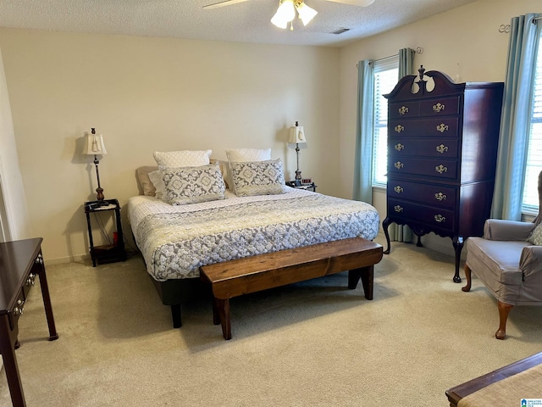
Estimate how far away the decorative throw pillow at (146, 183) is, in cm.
418.8
